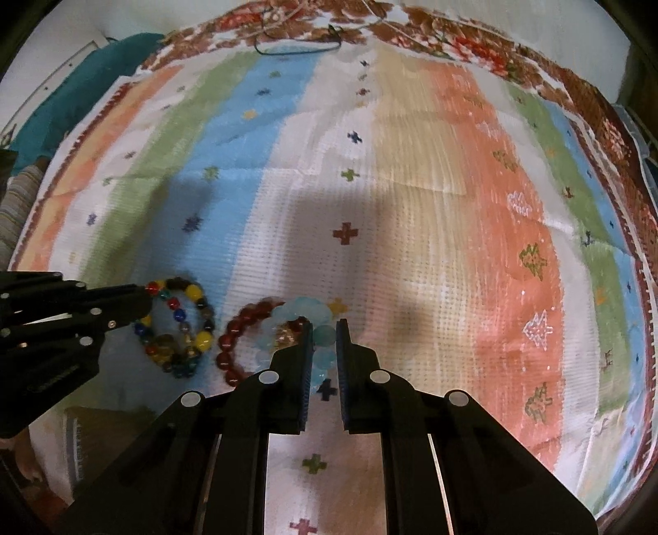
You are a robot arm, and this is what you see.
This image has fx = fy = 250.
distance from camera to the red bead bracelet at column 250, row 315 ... 17.4 centimeters.
